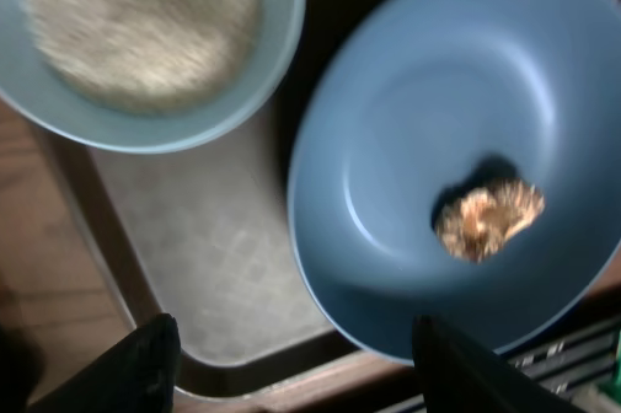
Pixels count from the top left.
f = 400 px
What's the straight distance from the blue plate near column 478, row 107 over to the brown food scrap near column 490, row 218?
6.4 cm
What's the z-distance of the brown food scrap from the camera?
23.0 cm
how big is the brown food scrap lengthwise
6.2 cm
